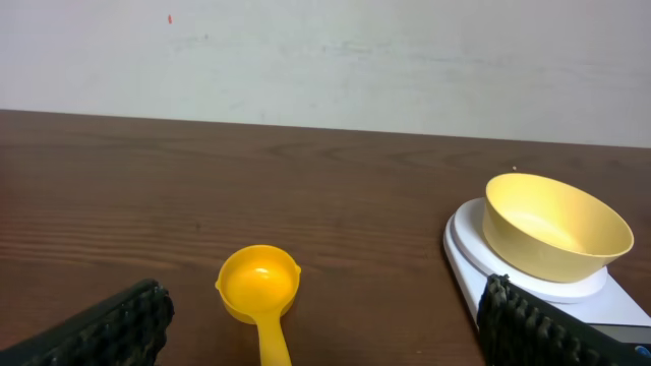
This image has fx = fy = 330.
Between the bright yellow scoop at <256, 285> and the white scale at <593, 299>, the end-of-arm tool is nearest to the bright yellow scoop.
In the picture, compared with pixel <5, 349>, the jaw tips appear higher.
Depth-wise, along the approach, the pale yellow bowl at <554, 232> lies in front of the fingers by 20.9 cm.
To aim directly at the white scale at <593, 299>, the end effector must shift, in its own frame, down.
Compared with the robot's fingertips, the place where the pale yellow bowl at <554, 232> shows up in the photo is higher.
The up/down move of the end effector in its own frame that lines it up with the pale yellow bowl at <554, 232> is 12.0 cm down.
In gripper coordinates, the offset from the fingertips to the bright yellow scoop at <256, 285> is 6.2 cm to the left, 13.5 cm down and 14.9 cm forward.
